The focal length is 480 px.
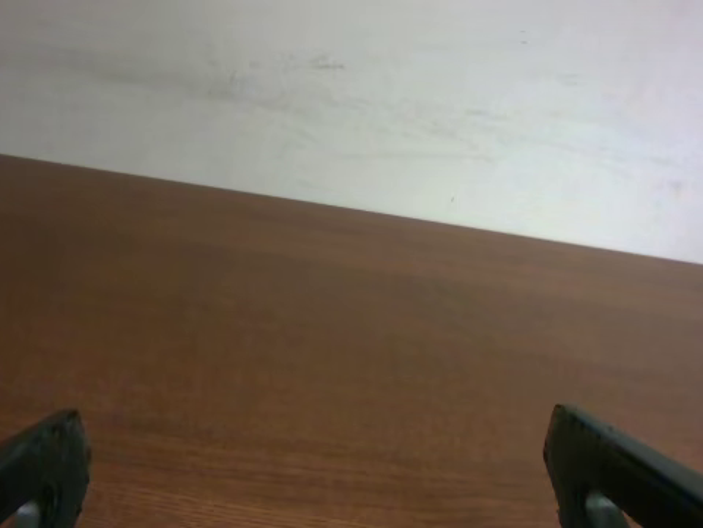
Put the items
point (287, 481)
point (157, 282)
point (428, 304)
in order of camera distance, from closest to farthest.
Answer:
1. point (287, 481)
2. point (157, 282)
3. point (428, 304)

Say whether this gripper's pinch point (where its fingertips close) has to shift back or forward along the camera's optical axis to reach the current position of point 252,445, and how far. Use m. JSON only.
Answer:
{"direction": "forward", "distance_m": 0.194}

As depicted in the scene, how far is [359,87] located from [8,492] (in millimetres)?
557

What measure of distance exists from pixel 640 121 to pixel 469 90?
0.206 m

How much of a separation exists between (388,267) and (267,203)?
0.640 feet

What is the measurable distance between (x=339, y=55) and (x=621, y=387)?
44.1 centimetres

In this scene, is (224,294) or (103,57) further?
(103,57)

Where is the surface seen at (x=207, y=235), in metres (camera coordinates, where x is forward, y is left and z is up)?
(0.511, 0.158, 0.031)

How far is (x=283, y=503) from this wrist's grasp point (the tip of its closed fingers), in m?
0.194

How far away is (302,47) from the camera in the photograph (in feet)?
1.788

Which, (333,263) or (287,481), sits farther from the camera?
(333,263)

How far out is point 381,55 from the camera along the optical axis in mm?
547

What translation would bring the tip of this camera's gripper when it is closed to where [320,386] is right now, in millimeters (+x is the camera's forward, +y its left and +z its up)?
(249, 16, -55)

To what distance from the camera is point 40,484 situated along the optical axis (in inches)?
2.99

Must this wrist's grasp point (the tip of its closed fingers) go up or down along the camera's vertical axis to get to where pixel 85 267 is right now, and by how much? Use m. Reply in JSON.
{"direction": "up", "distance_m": 0.031}

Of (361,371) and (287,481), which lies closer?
(287,481)

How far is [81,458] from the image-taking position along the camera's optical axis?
0.296 feet

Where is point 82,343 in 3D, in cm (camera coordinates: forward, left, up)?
(33.6, 19.8, -5.9)

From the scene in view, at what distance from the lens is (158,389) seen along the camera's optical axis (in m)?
0.313

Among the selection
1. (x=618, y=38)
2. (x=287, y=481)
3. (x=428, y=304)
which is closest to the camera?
(x=287, y=481)

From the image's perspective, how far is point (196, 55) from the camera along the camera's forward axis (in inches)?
21.64

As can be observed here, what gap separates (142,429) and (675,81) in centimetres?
64.2

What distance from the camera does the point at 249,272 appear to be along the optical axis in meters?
0.463

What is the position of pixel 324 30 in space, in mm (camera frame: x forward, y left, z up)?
(536, 31, 265)

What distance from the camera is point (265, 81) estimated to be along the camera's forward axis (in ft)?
1.847

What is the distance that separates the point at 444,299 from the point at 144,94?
43.6 centimetres

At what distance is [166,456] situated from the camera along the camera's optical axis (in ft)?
0.887
